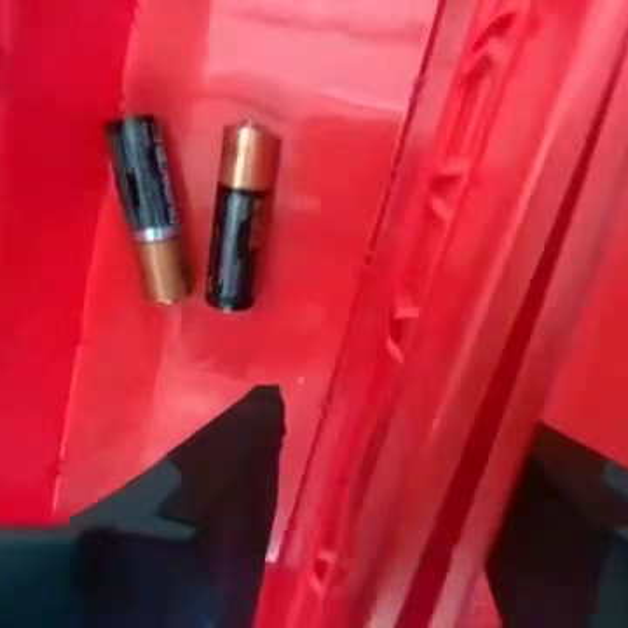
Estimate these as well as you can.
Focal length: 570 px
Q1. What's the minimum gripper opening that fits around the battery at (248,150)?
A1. About 1.3 centimeters, judging by the image.

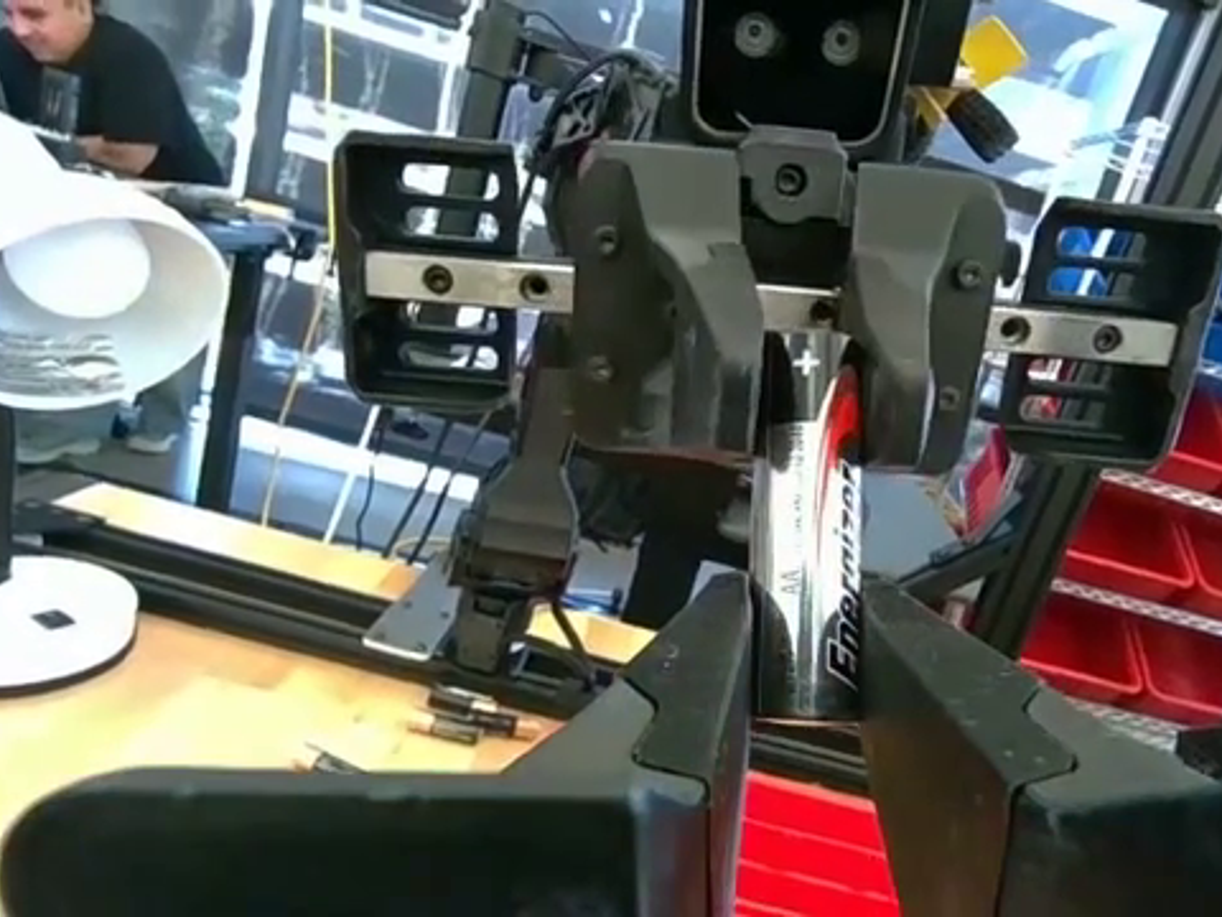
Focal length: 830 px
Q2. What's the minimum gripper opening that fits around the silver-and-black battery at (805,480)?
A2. About 1.3 centimeters, judging by the image.

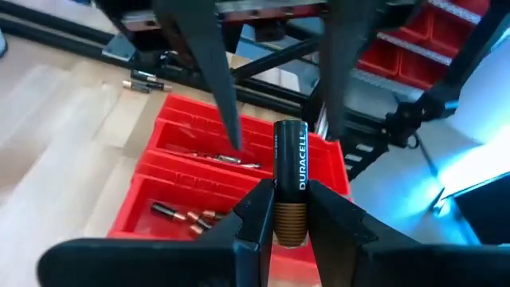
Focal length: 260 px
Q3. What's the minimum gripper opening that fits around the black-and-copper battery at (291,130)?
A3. About 1.3 centimeters, judging by the image.

